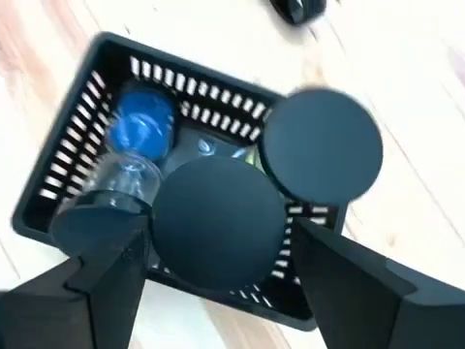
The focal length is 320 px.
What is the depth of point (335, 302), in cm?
7.8
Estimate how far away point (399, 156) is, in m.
0.232
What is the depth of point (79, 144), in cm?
17.5
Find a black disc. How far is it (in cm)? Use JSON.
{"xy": [217, 206], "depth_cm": 10.7}
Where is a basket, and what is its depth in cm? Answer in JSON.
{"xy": [224, 103], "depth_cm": 18.6}
